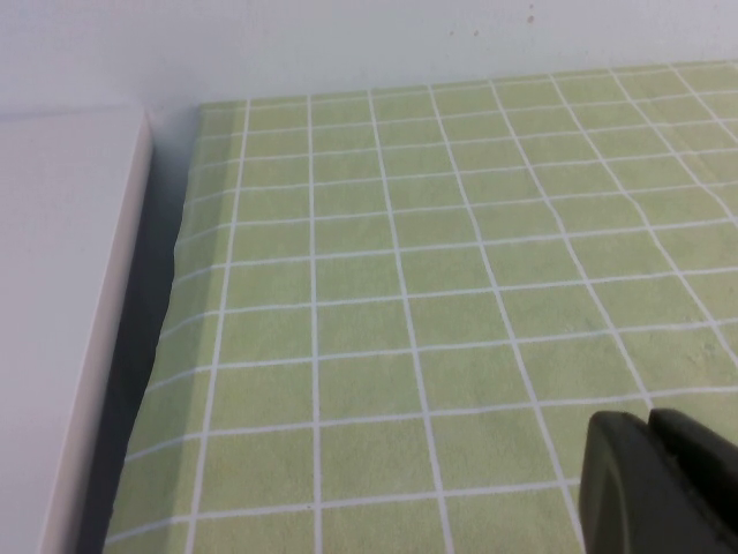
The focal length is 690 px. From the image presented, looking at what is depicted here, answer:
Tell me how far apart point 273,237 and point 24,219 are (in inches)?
7.17

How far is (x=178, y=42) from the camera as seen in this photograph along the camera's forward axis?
58.0 cm

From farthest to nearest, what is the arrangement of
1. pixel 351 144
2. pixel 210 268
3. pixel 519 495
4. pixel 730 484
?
pixel 351 144 > pixel 210 268 > pixel 519 495 > pixel 730 484

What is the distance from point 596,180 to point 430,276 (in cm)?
15.5

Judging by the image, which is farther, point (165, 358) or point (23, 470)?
point (165, 358)

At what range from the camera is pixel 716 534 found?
0.247 ft

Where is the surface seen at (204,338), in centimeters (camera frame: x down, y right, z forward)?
(2.8, -8.8, 38.2)

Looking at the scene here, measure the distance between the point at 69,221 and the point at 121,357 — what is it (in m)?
0.103

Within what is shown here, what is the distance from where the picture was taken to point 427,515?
0.290m

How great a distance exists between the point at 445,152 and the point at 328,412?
263mm

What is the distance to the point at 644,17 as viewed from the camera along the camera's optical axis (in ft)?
1.958

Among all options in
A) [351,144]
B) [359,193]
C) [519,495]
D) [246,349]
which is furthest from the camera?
[351,144]

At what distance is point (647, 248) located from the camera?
42.0 centimetres

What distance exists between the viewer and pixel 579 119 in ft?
1.816

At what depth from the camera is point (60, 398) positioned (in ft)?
1.171

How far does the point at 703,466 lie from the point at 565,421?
0.241m

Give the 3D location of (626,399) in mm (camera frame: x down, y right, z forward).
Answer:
(53, 123, 331)

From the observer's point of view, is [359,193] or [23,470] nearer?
[23,470]

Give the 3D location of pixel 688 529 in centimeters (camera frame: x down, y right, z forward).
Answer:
(2.6, 3.5, 7.6)

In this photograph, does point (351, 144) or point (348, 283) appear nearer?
point (348, 283)

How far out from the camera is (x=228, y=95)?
24.18 inches

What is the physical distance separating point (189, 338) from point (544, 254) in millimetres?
214

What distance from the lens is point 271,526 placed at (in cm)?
29.0
